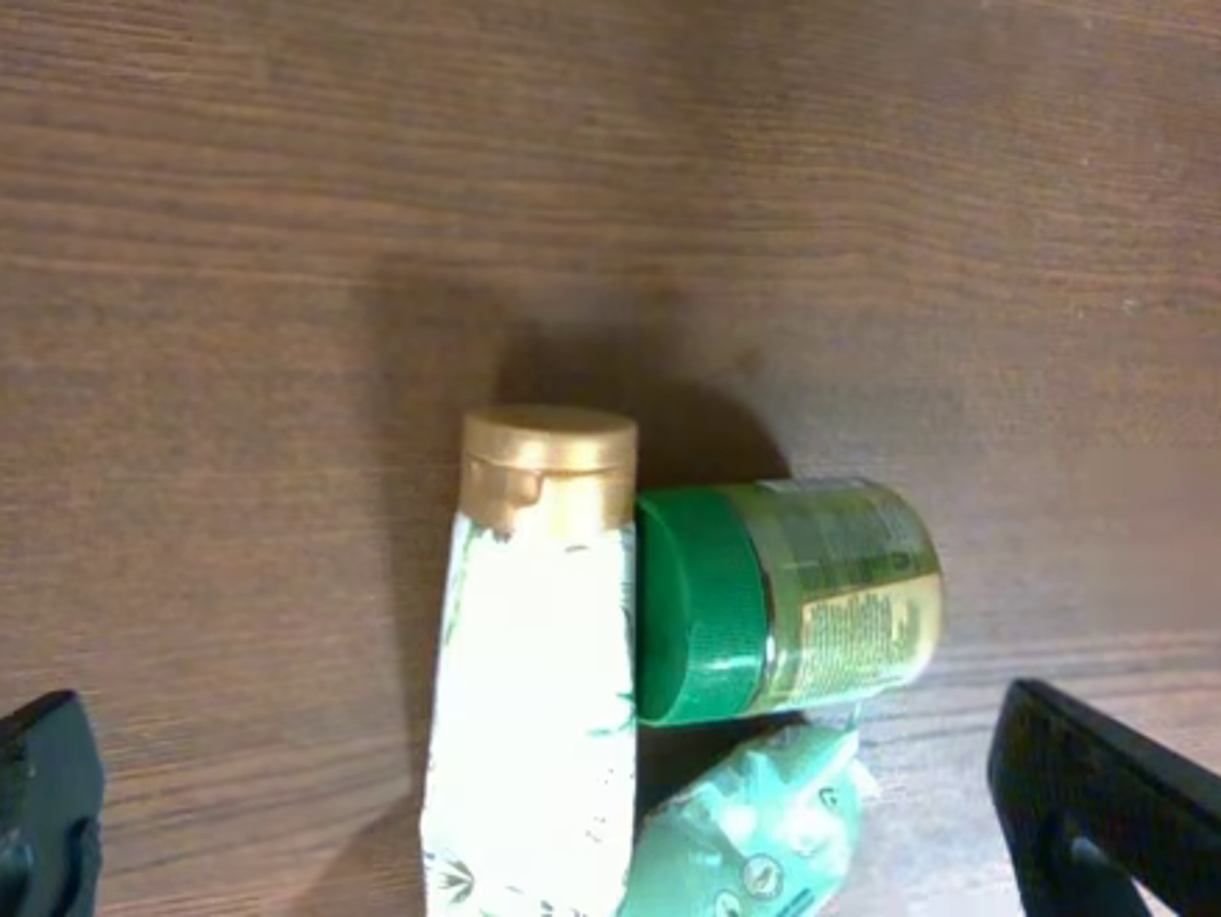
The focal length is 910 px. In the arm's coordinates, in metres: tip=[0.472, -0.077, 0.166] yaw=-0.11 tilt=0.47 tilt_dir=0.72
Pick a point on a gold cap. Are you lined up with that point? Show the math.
Gold cap: at (544, 455)
Spot straight below the gripper: (346, 468)
Error right in the picture ≈ 0.043 m
Error up in the picture ≈ 0.010 m
Picture right, in the arm's axes = (cos(yaw), sin(yaw)) = (cos(-0.11), sin(-0.11)) = (0.994, -0.110)
Picture up, in the arm's axes = (-sin(yaw), cos(yaw)) = (0.110, 0.994)
Move = error right * picture right + error up * picture up = 0.043 * (0.994, -0.110) + 0.010 * (0.110, 0.994) = (0.044, 0.005) m
Target = tip + move = (0.472, -0.077) + (0.044, 0.005) = (0.516, -0.072) m
Distance to move = sqrt(0.044^2 + 0.005^2) = 0.044 m
Lined up (within 0.02 m)? 0.044 >= 0.02, so no
